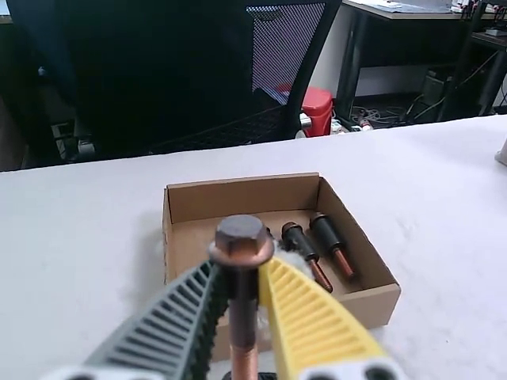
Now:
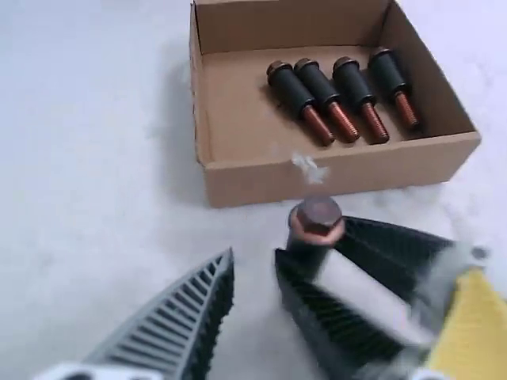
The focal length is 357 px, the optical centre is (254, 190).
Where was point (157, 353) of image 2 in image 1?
on the gripper
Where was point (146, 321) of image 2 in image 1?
on the gripper
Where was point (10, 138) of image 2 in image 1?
[33, 307]
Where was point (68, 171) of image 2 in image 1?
[80, 341]
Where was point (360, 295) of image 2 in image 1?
out of view
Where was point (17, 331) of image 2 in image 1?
out of view
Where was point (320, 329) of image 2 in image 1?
on the gripper
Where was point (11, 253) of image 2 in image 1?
out of view
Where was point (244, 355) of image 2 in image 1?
out of view
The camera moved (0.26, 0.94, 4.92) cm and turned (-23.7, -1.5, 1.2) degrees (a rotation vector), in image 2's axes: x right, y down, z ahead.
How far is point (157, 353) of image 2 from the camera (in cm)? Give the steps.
Same point in image 1: it moves with the camera, so can't triangulate
Depth by eye: about 8.4 cm
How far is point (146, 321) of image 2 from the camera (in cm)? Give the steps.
Same point in image 1: it moves with the camera, so can't triangulate
Depth by eye: about 9.3 cm
